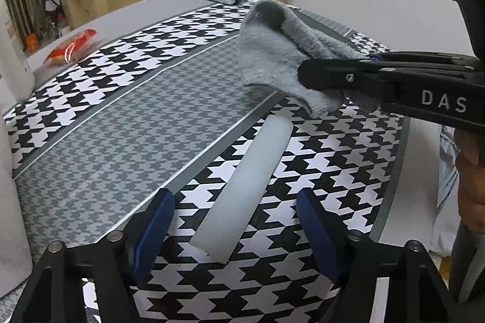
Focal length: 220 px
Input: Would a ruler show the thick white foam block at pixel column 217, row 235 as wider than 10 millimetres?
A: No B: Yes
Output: B
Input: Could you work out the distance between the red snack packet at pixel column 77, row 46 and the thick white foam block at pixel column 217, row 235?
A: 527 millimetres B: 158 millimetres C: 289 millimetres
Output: C
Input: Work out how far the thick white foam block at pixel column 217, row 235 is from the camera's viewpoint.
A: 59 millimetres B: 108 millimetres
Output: B
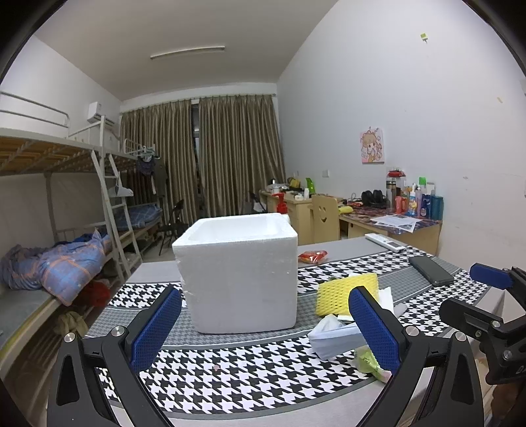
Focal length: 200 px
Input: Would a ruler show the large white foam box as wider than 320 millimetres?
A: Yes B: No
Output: B
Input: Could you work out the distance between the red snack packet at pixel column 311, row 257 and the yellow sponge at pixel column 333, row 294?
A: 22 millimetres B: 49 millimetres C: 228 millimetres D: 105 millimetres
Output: C
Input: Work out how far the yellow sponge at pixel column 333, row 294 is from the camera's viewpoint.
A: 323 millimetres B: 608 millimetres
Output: A
